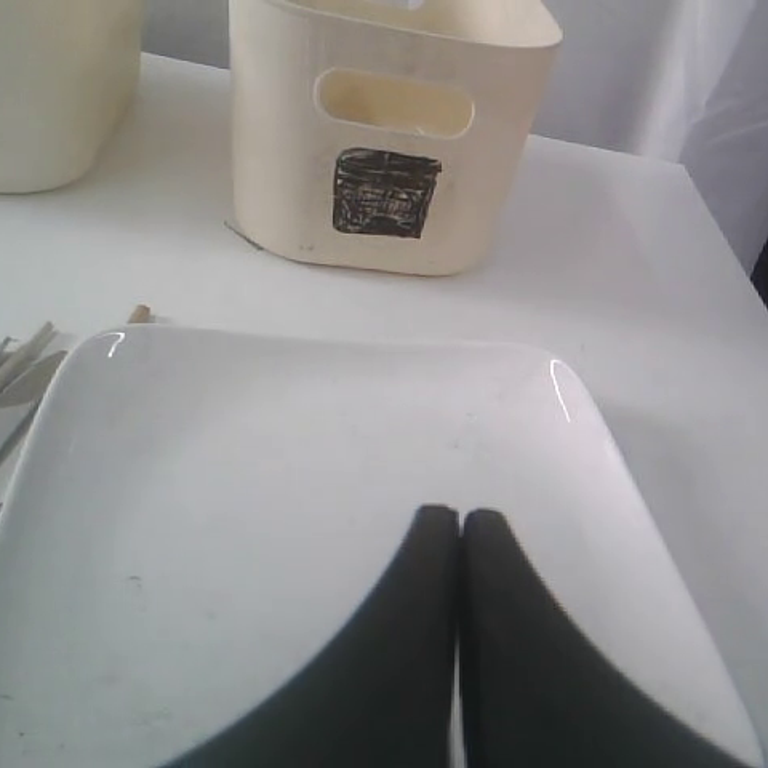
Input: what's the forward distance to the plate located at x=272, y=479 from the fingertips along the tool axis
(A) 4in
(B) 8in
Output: B
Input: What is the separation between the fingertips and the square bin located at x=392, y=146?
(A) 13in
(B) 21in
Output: A
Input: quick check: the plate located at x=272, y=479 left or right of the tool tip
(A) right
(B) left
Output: B
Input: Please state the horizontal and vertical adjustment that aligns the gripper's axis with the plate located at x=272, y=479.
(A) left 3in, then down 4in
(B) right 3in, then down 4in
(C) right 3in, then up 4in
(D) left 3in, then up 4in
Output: A
